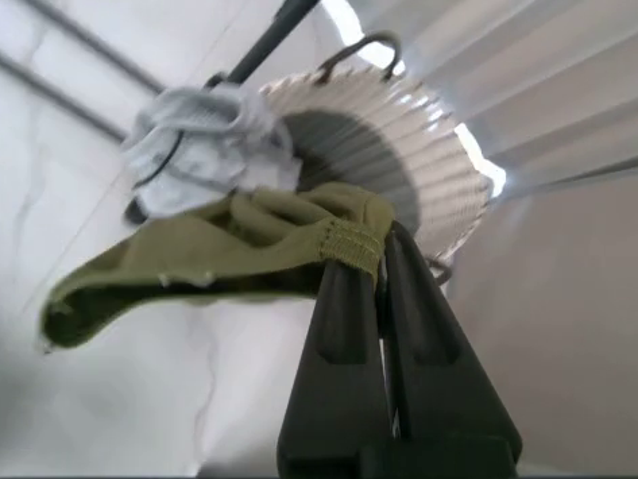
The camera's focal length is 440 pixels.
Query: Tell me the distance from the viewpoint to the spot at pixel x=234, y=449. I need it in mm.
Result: The depth is 896 mm.
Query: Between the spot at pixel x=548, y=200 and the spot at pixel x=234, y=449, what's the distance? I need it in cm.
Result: 108.5 cm
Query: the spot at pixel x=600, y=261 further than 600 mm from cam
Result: Yes.
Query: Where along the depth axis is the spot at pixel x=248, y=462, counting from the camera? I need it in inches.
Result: 35.7 in from the camera.
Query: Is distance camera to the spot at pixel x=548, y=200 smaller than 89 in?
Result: Yes.
